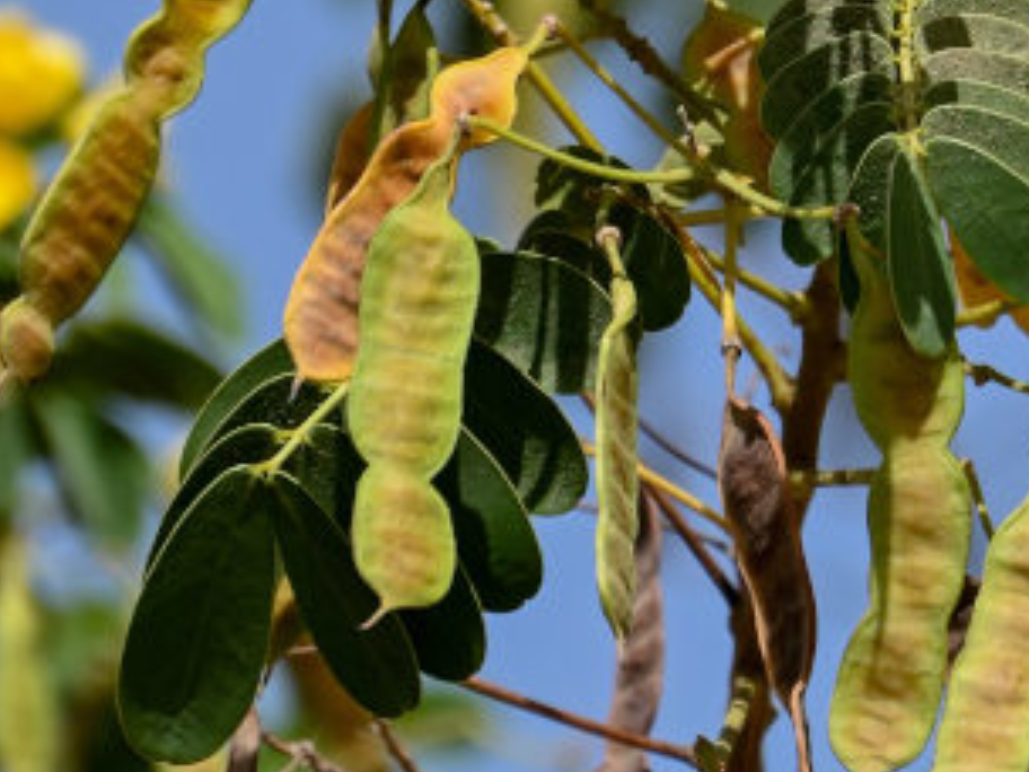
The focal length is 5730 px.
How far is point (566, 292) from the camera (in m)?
0.707
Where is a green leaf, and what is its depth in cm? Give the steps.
Position in the image: (201, 624)
Opposite edges: (164, 760), (245, 468)
Size in pixels = sqrt((245 - 164)^2 + (760 - 468)^2) = 303 px
True size ≈ 3.6 cm
Distance = focal length * true size / size in pixels = 5730 * 3.6 / 303 = 68.1 cm
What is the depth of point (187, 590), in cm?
67.9
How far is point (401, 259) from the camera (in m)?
0.649
